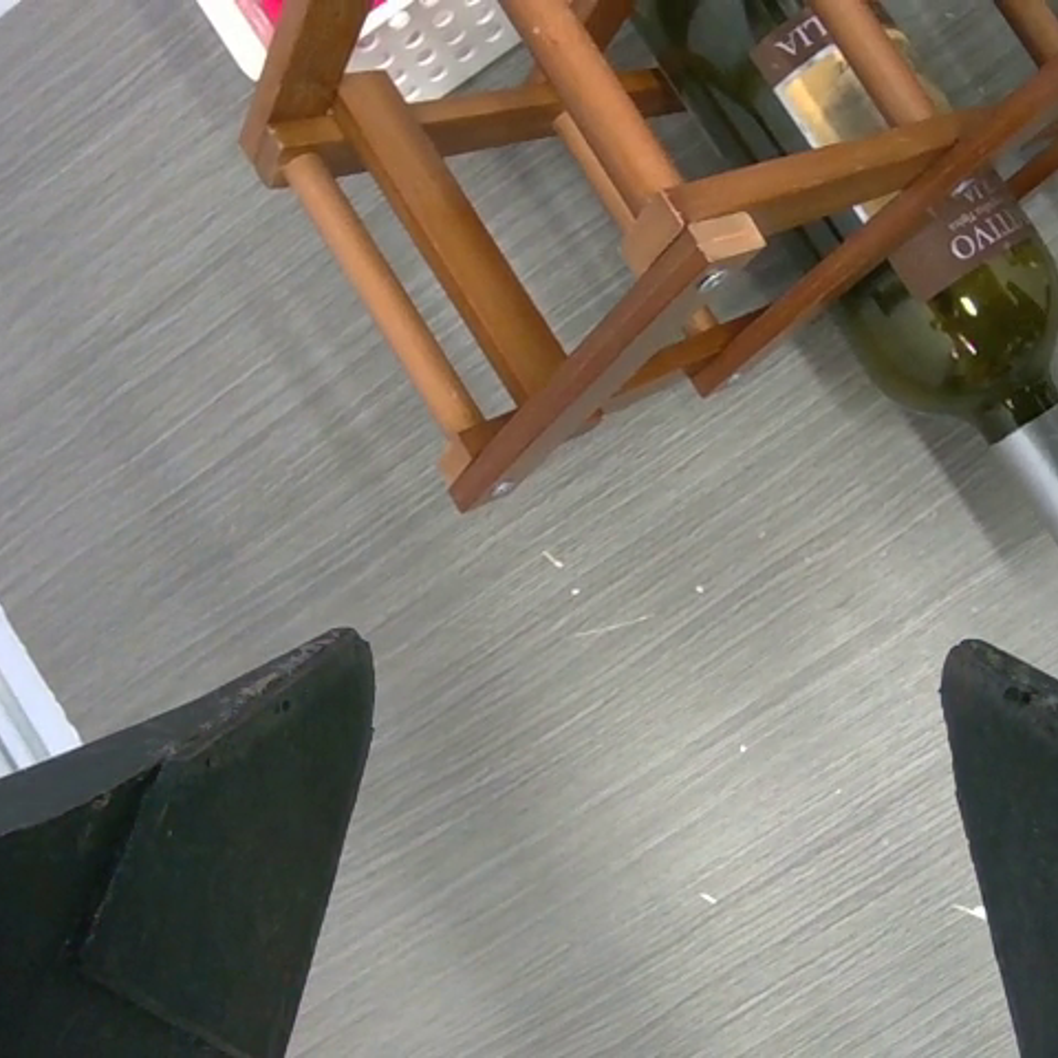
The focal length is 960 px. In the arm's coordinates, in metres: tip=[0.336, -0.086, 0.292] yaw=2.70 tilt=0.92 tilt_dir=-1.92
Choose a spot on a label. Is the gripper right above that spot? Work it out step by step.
Label: pixel (977, 221)
Going straight down, the gripper lands at: (734, 599)
Error right in the picture ≈ 0.082 m
Error up in the picture ≈ 0.124 m
Picture right, in the arm's axes = (cos(yaw), sin(yaw)) = (cos(2.70), sin(2.70)) = (-0.904, 0.427)
Picture up, in the arm's axes = (-sin(yaw), cos(yaw)) = (-0.427, -0.904)
Move = error right × picture right + error up × picture up = 0.082 × (-0.904, 0.427) + 0.124 × (-0.427, -0.904) = (-0.127, -0.077) m
New position = tip + move = (0.336, -0.086) + (-0.127, -0.077) = (0.209, -0.163) m
Length of the move = √((-0.127)² + (-0.077)²) = 0.149 m
Lined up (within 0.02 m)? 0.149 ≥ 0.02, so no
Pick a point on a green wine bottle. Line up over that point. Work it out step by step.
Green wine bottle: pixel (953, 314)
Going straight down, the gripper lands at: (734, 599)
Error right in the picture ≈ 0.075 m
Error up in the picture ≈ 0.095 m
Picture right, in the arm's axes = (cos(yaw), sin(yaw)) = (cos(2.70), sin(2.70)) = (-0.904, 0.427)
Picture up, in the arm's axes = (-sin(yaw), cos(yaw)) = (-0.427, -0.904)
Move = error right × picture right + error up × picture up = 0.075 × (-0.904, 0.427) + 0.095 × (-0.427, -0.904) = (-0.108, -0.054) m
New position = tip + move = (0.336, -0.086) + (-0.108, -0.054) = (0.228, -0.140) m
Length of the move = √((-0.108)² + (-0.054)²) = 0.121 m
Lined up already (within 0.02 m)? 0.121 ≥ 0.02, so no
